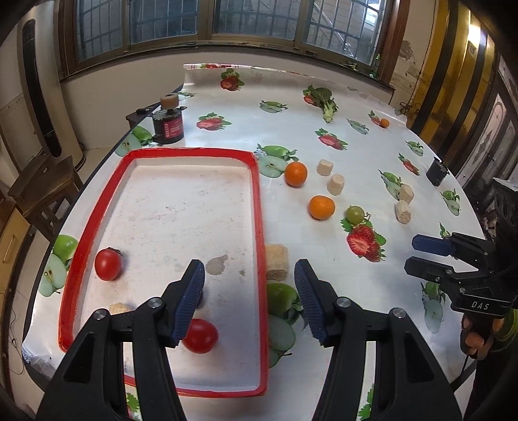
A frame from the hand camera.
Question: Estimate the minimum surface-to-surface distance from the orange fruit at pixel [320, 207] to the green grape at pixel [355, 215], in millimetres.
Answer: 27 millimetres

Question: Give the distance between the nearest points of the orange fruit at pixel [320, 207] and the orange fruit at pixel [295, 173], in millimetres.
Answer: 38 millimetres

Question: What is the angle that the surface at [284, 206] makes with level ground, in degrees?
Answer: 0 deg

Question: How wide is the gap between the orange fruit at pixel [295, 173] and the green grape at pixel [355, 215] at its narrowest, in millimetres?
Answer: 74 millimetres

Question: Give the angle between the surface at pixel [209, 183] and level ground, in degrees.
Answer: 2 deg

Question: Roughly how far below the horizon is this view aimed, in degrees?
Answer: 51 deg

